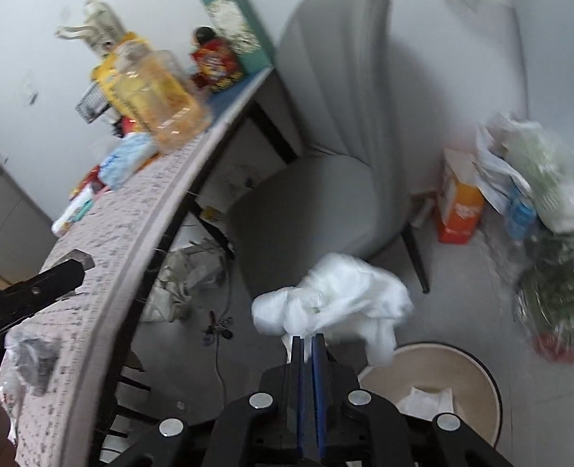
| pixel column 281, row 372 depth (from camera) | 9.1 centimetres. |
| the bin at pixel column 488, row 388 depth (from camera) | 28.4 centimetres. |
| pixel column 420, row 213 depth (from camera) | 102.4 centimetres. |
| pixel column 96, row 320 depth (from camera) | 22.9 centimetres. |
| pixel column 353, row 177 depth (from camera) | 69.4 centimetres. |
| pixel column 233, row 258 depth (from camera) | 142.3 centimetres. |
